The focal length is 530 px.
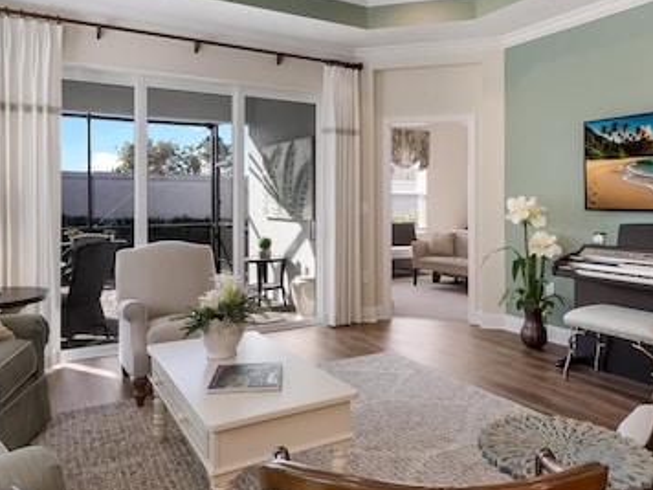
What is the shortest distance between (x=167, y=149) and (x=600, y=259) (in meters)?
3.80

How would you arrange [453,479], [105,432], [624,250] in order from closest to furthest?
[453,479] → [105,432] → [624,250]

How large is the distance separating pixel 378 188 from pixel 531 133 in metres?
1.70

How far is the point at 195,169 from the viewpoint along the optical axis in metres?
5.06

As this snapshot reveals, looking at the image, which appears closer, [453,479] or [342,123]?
[453,479]

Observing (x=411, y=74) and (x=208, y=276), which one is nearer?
(x=208, y=276)

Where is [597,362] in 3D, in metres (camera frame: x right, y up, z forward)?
(2.08, -0.88, 4.14)

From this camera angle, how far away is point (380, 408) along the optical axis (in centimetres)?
346

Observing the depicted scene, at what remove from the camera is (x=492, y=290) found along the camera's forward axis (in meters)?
5.48

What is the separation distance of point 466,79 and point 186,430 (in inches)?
176

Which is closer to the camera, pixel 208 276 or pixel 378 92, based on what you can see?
pixel 208 276

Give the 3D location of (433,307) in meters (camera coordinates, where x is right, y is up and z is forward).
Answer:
(1.33, -0.74, 6.62)

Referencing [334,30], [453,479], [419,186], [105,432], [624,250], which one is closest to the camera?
[453,479]

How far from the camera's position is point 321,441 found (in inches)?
93.3

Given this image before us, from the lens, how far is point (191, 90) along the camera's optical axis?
497cm

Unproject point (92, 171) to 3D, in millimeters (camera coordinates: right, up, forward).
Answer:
(-2034, 655, 4590)

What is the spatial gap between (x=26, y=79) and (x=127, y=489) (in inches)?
124

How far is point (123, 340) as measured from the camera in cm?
367

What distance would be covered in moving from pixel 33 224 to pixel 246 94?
2.27 m

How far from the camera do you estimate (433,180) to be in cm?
923

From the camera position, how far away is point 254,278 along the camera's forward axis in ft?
18.2

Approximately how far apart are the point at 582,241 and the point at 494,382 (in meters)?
1.62

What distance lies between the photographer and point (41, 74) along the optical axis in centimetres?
408
